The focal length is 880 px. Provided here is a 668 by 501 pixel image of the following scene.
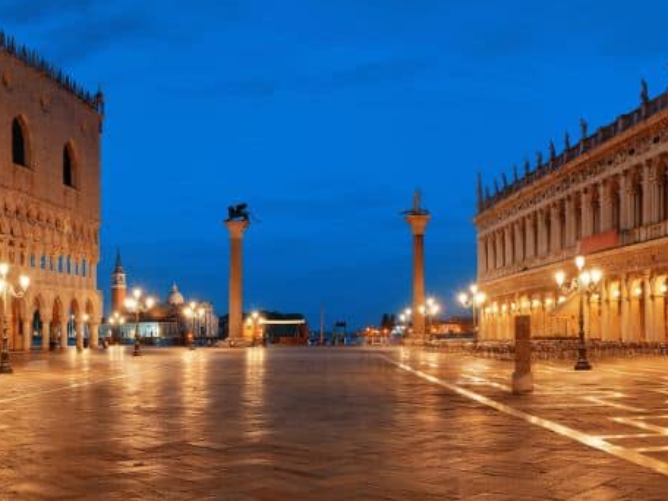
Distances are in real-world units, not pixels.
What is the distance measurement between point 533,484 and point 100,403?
35.0 ft

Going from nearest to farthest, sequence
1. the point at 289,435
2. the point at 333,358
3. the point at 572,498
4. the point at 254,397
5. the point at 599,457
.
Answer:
the point at 572,498
the point at 599,457
the point at 289,435
the point at 254,397
the point at 333,358

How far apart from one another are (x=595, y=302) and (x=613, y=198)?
5.91 metres

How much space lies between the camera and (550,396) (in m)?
17.9

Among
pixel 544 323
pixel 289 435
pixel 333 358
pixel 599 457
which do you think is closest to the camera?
pixel 599 457

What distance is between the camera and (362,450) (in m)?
10.2

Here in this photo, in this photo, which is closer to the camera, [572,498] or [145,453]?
[572,498]

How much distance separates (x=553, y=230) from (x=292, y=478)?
170 ft

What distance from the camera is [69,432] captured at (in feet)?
39.6

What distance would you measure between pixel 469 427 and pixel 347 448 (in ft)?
9.37

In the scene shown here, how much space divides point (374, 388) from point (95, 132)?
5166 cm

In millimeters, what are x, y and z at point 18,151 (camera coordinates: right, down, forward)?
(-19725, -6178, 54819)

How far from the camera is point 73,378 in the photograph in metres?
25.0

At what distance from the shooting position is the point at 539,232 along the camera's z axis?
2402 inches

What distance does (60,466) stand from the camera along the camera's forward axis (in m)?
9.21

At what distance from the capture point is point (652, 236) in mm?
42250

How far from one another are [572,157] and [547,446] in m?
46.3

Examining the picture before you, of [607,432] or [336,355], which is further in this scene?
[336,355]

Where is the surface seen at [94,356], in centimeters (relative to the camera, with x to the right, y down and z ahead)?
(-1223, 542, 4491)

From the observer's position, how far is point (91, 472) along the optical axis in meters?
8.83

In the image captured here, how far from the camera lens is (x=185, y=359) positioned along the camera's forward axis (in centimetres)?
4055

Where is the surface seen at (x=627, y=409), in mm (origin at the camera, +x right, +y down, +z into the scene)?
(5001, 2706, 15065)

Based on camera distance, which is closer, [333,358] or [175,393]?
[175,393]
